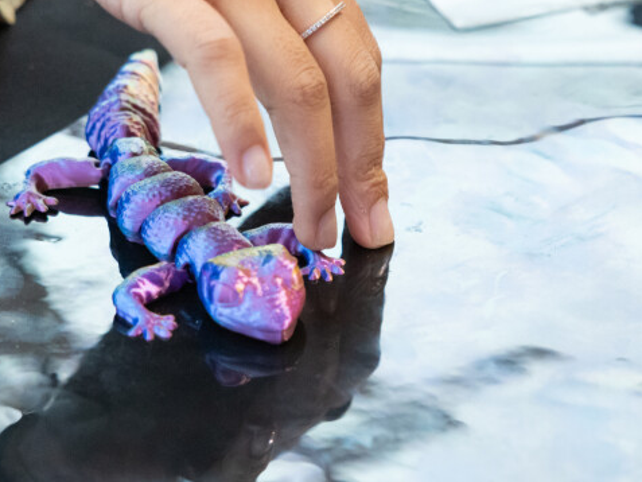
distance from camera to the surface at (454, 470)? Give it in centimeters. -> 47.8 cm.
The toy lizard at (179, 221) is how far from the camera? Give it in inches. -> 20.7 in.
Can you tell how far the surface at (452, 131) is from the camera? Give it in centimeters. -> 58.7 cm.
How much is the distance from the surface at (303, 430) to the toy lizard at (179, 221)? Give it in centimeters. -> 6.8 cm.
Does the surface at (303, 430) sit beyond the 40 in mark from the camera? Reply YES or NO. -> NO.
